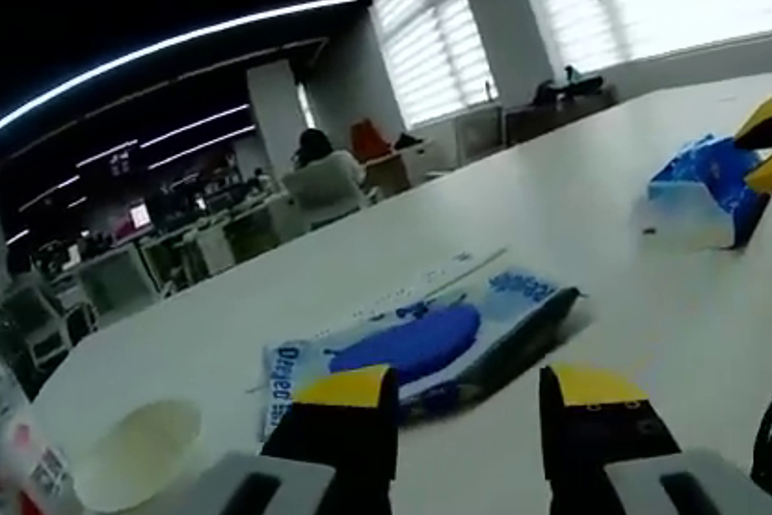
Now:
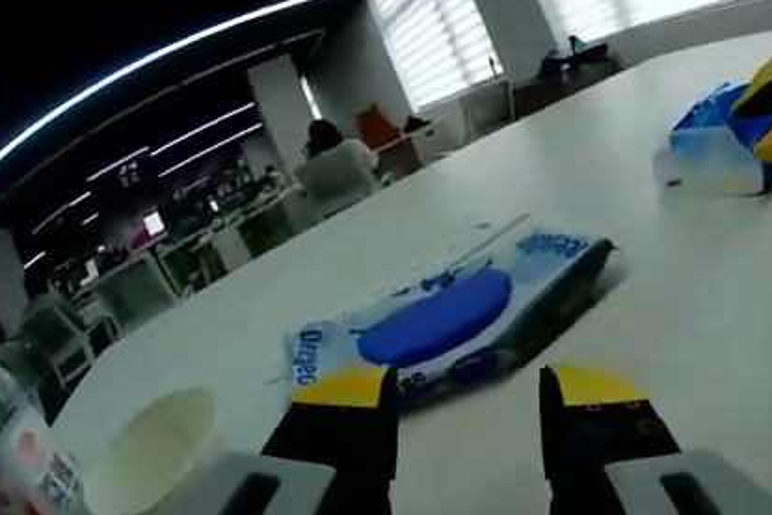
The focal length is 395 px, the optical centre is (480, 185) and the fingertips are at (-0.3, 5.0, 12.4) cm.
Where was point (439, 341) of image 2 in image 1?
[411, 368]
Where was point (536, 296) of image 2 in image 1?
[502, 336]
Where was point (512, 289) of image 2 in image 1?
[481, 325]
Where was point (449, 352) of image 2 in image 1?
[419, 380]
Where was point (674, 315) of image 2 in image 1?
[632, 362]
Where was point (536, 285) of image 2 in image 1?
[504, 324]
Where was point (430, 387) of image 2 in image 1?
[406, 409]
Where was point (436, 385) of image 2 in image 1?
[410, 408]
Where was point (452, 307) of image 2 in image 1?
[425, 337]
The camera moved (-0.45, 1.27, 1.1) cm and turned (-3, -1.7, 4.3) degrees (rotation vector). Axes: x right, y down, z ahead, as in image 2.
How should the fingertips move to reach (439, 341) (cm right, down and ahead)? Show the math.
In image 1: (411, 368)
Lens distortion: too large to triangulate
Depth by eye ≈ 20.5 cm
Right of the camera ≈ -2.2 cm
Down from the camera ≈ 8.6 cm
From the fingertips = (right, down, depth) - fingertips = (-2.2, 8.6, 20.5) - (-0.3, 5.0, 12.4) = (-1.9, 3.6, 8.1) cm
Would the fingertips close on that exact spot? no
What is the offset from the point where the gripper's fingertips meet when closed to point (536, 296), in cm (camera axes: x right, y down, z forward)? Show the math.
In image 1: (502, 336)
Lens distortion: too large to triangulate
Depth by eye ≈ 21.3 cm
Right of the camera ≈ 3.2 cm
Down from the camera ≈ 6.2 cm
From the fingertips = (right, down, depth) - fingertips = (3.2, 6.2, 21.3) - (-0.3, 5.0, 12.4) = (3.5, 1.2, 8.9) cm
Would the fingertips close on that exact spot? no
